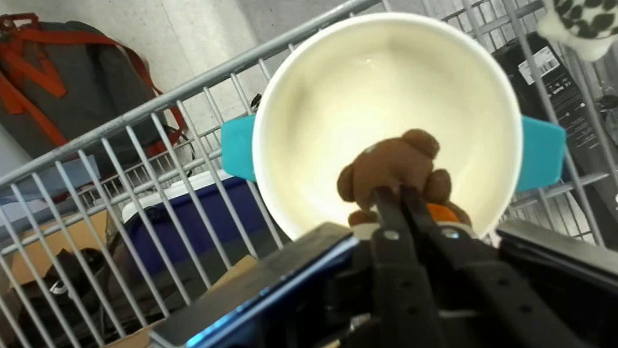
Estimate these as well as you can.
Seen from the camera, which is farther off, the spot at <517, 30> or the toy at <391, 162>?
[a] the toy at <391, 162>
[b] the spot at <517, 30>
[b] the spot at <517, 30>
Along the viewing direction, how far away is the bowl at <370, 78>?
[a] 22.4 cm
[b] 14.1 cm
[a] 22.4 cm
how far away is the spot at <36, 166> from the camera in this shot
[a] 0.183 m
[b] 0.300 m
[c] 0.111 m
[b] 0.300 m
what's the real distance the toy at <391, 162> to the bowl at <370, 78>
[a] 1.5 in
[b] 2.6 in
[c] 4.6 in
[b] 2.6 in
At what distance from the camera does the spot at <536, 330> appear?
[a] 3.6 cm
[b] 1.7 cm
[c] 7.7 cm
[c] 7.7 cm
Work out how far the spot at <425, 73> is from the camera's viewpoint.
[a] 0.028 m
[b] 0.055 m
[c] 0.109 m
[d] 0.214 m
[d] 0.214 m
